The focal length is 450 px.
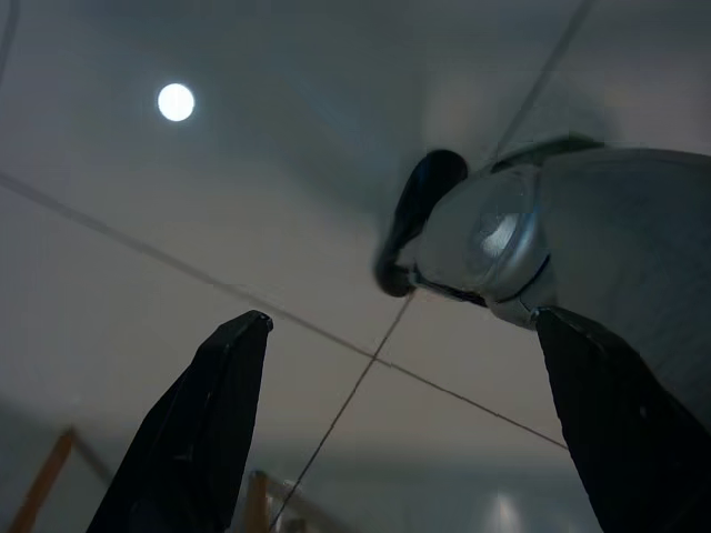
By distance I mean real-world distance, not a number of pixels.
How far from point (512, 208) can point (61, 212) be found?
0.564 metres

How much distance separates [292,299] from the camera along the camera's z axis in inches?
23.84

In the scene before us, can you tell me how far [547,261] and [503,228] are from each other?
2.9 cm

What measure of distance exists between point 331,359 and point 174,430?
565mm

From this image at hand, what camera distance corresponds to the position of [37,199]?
559 millimetres

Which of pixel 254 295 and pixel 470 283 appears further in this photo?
pixel 254 295

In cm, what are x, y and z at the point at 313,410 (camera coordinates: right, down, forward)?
(-6.7, 20.9, 65.6)

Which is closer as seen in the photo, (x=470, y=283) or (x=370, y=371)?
(x=470, y=283)

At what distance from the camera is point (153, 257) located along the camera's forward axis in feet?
1.929

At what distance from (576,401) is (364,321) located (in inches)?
21.22

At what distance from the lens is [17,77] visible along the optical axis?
52.9cm

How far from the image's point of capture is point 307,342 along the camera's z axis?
2.012 ft

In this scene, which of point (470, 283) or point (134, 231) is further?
point (134, 231)

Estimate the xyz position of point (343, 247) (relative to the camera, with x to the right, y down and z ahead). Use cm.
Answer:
(-2.1, -2.4, 58.6)

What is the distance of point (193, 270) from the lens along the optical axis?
594 millimetres

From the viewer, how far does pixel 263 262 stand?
597 millimetres

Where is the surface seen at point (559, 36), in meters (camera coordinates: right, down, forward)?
(0.241, -0.278, 0.545)

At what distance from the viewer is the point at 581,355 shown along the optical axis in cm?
8.9

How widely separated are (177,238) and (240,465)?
1.800 ft

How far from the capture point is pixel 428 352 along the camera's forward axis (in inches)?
24.80

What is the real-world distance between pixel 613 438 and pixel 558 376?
0.074ft
